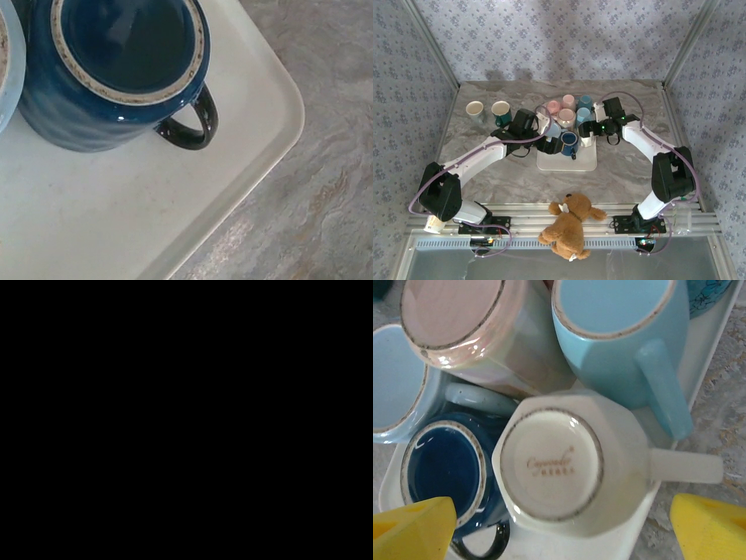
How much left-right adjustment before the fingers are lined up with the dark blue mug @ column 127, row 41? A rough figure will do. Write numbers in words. twenty-six millimetres left
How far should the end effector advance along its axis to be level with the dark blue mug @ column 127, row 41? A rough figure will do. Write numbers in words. ninety-five millimetres
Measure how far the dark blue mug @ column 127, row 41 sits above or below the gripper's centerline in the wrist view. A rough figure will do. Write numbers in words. fifteen millimetres up
